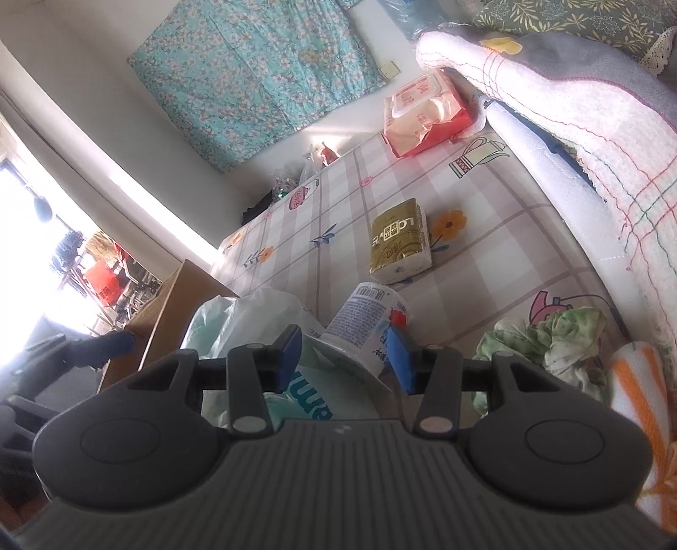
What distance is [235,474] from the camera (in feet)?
0.138

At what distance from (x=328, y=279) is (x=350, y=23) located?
5.277 ft

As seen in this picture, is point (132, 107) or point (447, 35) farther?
point (132, 107)

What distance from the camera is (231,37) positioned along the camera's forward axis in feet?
4.763

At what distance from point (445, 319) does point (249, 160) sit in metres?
2.140

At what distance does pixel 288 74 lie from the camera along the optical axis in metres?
1.517

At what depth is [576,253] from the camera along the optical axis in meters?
0.188

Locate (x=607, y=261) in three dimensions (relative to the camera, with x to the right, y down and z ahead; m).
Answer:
(0.153, 0.001, 0.137)

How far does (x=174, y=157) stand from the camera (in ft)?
6.159

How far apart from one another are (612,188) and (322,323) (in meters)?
0.303

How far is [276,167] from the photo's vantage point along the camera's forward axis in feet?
6.910

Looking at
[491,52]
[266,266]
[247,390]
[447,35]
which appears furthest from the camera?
[266,266]

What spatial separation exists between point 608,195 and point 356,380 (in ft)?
0.719

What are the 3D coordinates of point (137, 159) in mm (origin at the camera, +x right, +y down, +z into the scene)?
(-1296, -634, 1619)

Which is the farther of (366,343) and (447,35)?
(447,35)

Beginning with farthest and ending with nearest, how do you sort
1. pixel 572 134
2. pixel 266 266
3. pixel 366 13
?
pixel 366 13 → pixel 266 266 → pixel 572 134

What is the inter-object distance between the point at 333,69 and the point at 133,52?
4.992ft

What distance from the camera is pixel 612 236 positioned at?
0.133m

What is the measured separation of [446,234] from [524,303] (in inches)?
4.67

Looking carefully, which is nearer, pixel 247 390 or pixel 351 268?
pixel 247 390

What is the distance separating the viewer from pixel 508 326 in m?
0.159

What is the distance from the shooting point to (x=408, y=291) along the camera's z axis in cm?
29.1

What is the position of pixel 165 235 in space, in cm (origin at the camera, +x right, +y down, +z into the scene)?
(-119.1, -16.7, 188.2)
